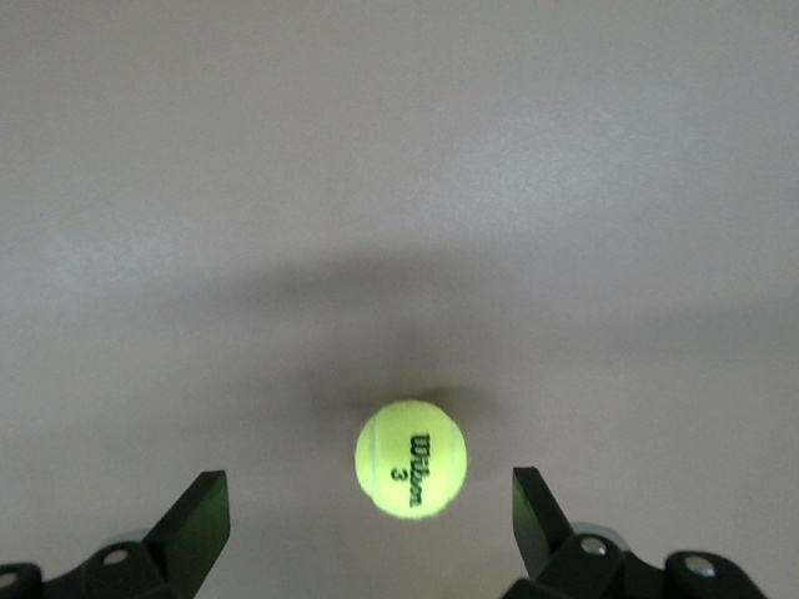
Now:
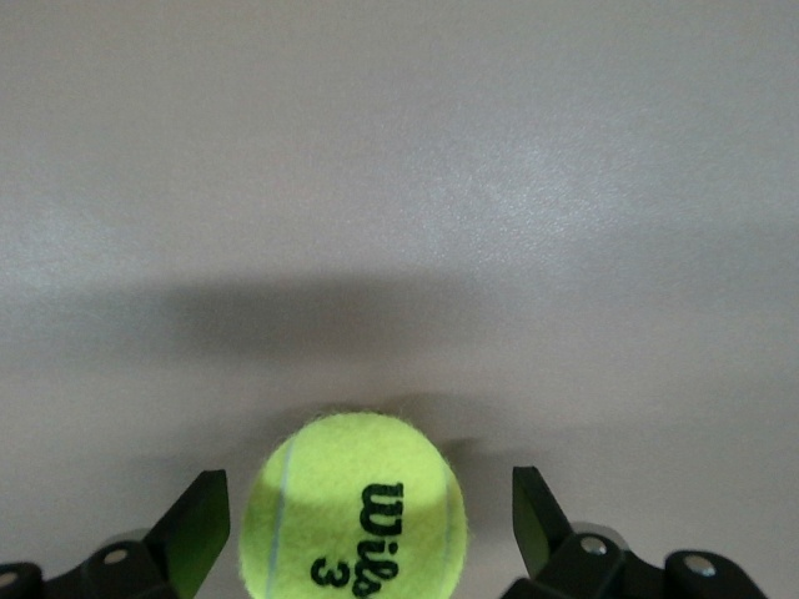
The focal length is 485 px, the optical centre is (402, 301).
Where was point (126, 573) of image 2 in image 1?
on the gripper
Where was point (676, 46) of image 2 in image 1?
[572, 186]
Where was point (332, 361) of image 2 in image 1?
[393, 373]
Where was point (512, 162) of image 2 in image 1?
[483, 259]
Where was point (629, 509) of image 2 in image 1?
[567, 446]
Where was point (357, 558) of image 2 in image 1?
[410, 467]
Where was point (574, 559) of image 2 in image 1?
on the gripper
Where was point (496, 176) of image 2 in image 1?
[474, 268]
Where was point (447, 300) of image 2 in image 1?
[453, 336]
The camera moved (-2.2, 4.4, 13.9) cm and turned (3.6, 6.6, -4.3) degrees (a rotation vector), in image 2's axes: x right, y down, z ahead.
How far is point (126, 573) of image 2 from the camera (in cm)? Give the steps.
In image 1: it moves with the camera, so can't triangulate
Estimated depth ≈ 9.8 cm
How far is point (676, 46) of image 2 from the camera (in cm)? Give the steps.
In image 1: (572, 186)
Lens distortion: small
With the camera's turn undone = (572, 186) rotated by (-3.6, -6.6, 4.3) degrees = (516, 231)
Shift in y = 231 - 46 = 185 px
Pixels from centre = 231 - 301 = -70 px
Depth = (focal length × move down - pixels from centre × move ahead) / shift = (485 × 4.4 - (-70) × 13.9) / 185 = (2134 - (-973)) / 185 = 3107 / 185 = 16.8 cm
